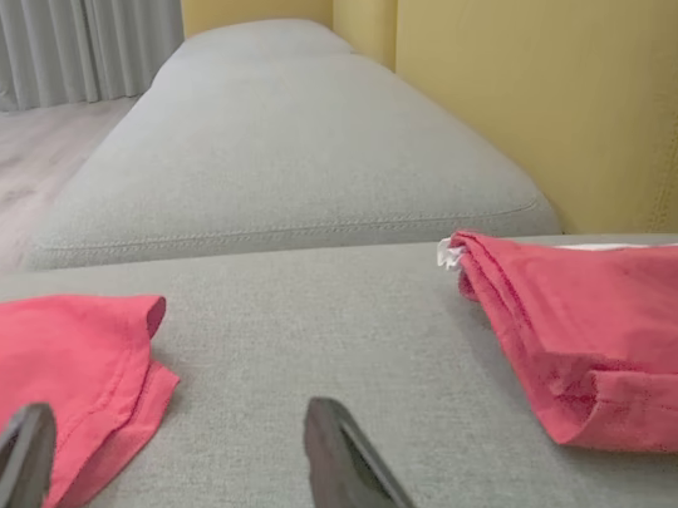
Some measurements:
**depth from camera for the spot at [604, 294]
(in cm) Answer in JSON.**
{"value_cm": 28.5}

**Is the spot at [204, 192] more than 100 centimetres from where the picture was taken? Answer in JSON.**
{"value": false}

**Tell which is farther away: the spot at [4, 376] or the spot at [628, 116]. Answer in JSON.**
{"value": "spot at [628, 116]"}

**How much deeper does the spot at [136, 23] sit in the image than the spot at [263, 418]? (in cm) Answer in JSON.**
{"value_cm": 329.3}

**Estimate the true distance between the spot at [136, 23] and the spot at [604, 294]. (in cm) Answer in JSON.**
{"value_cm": 373.3}

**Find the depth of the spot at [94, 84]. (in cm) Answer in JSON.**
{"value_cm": 363.5}

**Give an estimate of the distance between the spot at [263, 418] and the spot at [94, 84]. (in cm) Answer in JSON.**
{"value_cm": 380.5}

